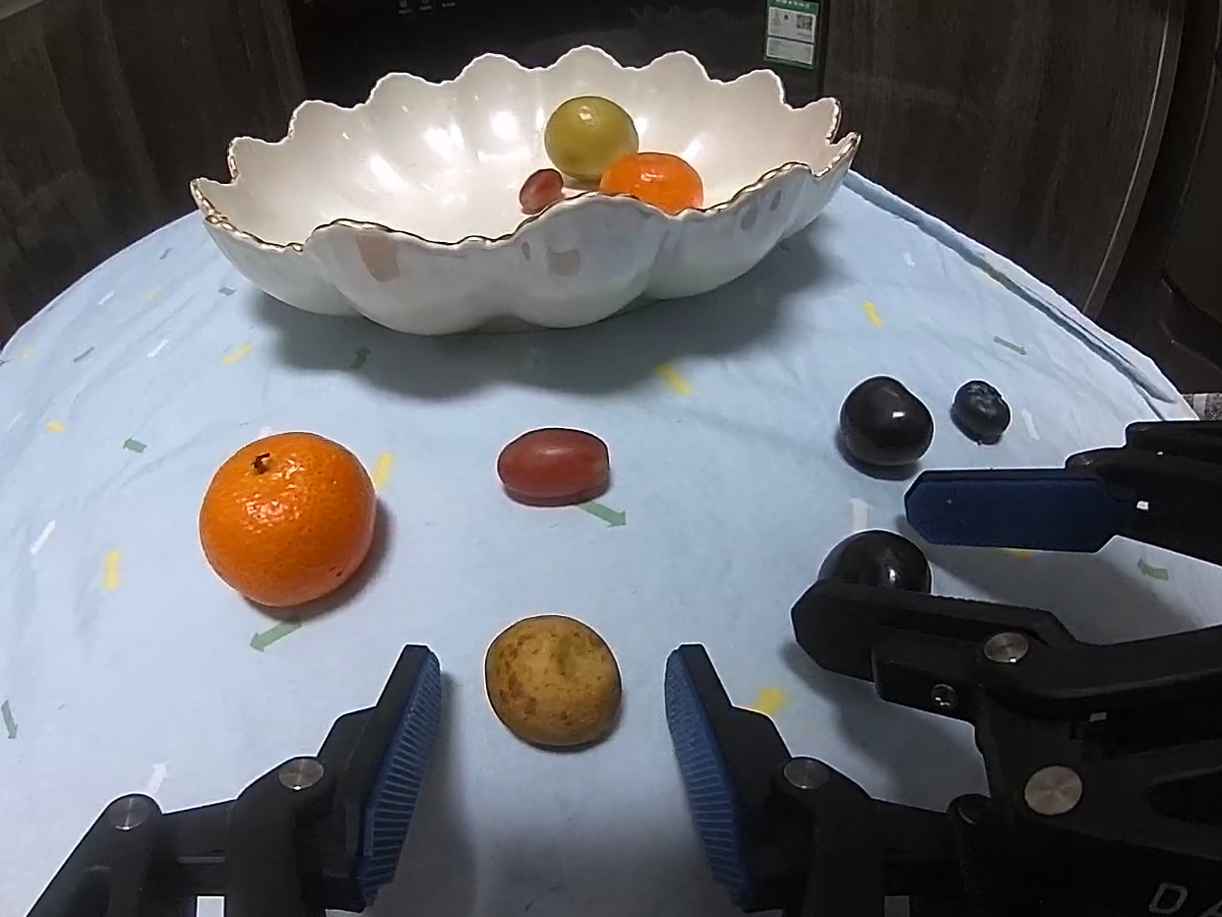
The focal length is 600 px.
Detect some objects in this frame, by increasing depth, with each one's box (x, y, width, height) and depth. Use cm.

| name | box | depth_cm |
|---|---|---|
| small brown potato | [485, 615, 136, 132] | 10.6 |
| blueberry | [839, 376, 95, 92] | 14.7 |
| blueberry | [950, 380, 61, 65] | 15.7 |
| green round fruit | [544, 96, 95, 89] | 25.6 |
| red grape | [519, 167, 45, 47] | 26.1 |
| white scalloped bowl | [192, 46, 666, 289] | 28.9 |

